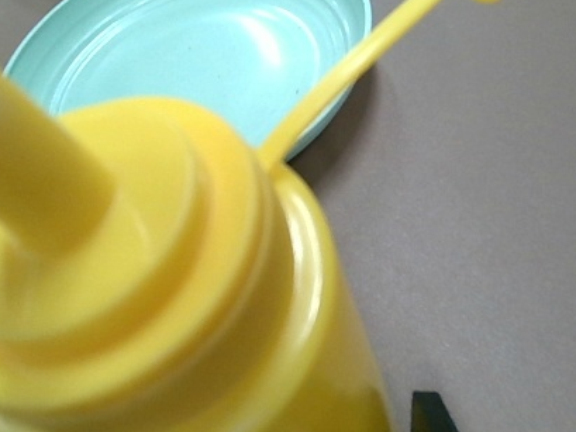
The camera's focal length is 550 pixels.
Q1. Gripper needs to go left or right to reach the mint-green plate at [233, 23]?
A1. left

Q2. Q: in the tool frame, how should the end effector translate to align with the yellow squeeze bottle at [138, 306]?
A2. left by 0.2 inches, up by 2.5 inches

Q3. Based on the wrist camera, what up or down move of the end effector aligns it with the mint-green plate at [233, 23]?
A3. up by 5.8 inches

Q4. What distance along the pointing axis separates the jaws from the mint-green plate at [233, 23]?
A4. about 6.5 inches

